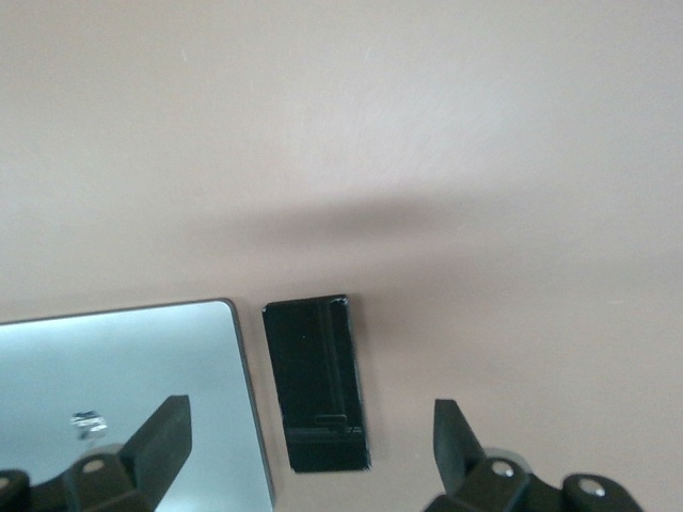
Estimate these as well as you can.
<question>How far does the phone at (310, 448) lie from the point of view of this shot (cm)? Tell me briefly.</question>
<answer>Depth: 35.1 cm.</answer>
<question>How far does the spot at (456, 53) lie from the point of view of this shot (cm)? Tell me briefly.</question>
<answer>Depth: 28.8 cm.</answer>
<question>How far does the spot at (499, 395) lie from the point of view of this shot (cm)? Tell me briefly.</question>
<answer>Depth: 33.6 cm.</answer>
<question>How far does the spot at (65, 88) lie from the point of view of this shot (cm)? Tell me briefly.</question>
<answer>Depth: 31.6 cm.</answer>
